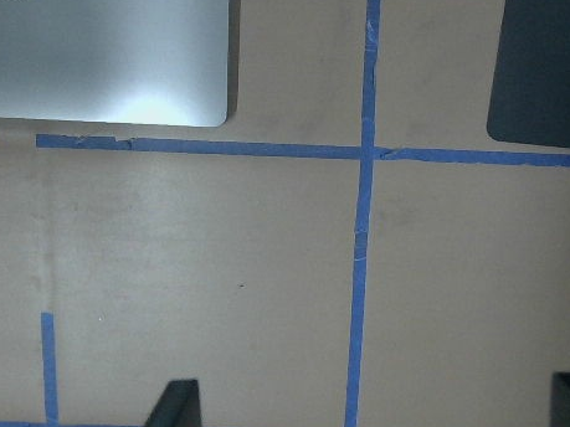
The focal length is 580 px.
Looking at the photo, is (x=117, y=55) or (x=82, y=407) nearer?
(x=117, y=55)

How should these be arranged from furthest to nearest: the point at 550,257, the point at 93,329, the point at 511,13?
the point at 93,329, the point at 550,257, the point at 511,13

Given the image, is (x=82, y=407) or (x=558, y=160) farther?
(x=82, y=407)

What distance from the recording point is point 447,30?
1.344 feet

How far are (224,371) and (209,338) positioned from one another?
0.031 metres

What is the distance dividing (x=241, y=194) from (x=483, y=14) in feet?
0.736

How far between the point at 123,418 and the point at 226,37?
1.048 ft

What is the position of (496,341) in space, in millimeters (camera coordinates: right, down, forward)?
(171, 104, 464)

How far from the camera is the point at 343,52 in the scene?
418 mm

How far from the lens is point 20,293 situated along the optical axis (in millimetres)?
476

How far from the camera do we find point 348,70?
1.381ft

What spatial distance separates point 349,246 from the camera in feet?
1.483

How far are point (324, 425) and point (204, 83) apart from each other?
0.293 metres

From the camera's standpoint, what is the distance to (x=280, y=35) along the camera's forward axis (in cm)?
41.8

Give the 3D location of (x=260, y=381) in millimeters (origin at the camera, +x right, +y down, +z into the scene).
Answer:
(-20, 137, 482)

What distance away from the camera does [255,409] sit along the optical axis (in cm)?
48.8

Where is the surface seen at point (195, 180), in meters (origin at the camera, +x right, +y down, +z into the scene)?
(-0.068, -0.025, 0.447)

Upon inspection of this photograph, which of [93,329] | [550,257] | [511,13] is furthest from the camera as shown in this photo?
[93,329]

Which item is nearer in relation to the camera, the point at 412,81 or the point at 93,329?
the point at 412,81

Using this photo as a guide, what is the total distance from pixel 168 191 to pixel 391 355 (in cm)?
22.1

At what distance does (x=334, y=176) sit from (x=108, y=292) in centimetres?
20.0

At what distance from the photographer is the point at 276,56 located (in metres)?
0.422

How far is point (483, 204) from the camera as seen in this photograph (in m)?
0.438
